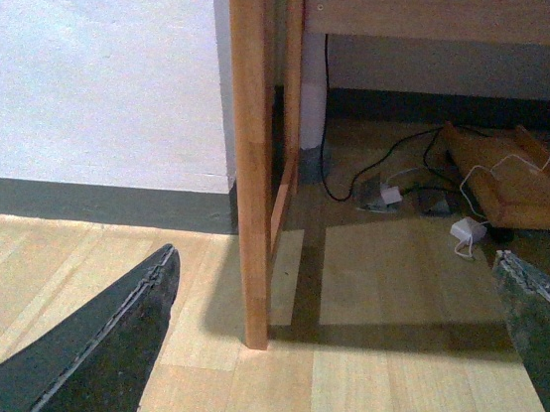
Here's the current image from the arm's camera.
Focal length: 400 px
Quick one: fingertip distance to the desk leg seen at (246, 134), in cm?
36
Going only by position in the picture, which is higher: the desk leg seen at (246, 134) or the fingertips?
the desk leg seen at (246, 134)
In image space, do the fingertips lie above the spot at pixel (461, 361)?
yes
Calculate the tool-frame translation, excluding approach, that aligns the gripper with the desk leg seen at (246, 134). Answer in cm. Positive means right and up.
-7, -11
